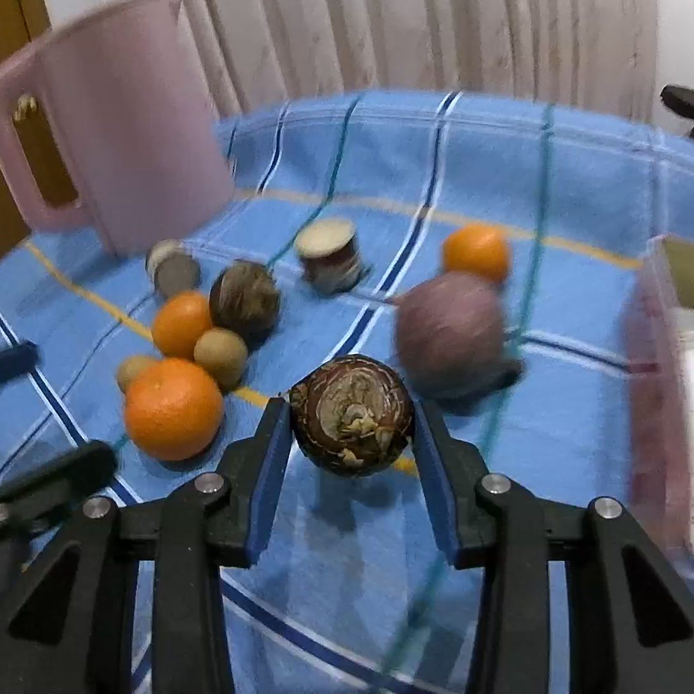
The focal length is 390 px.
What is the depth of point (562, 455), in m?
0.128
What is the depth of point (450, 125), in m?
0.245
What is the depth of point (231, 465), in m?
0.083
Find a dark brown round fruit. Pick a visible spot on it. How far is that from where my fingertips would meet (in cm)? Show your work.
Where the fingertips would meet: at (351, 416), depth ≈ 12.9 cm
Dark brown round fruit: at (352, 411), depth ≈ 11.0 cm
Ahead = object depth - fingertip depth = 11.0 - 12.9 = -1.9 cm
Right of the fingertips ≈ 0.0 cm
Down from the fingertips ≈ -0.7 cm
Straight-line distance = sqrt(ahead^2 + right^2 + down^2) = sqrt((-1.9)^2 + 0.0^2 + (-0.7)^2) = 2.0 cm
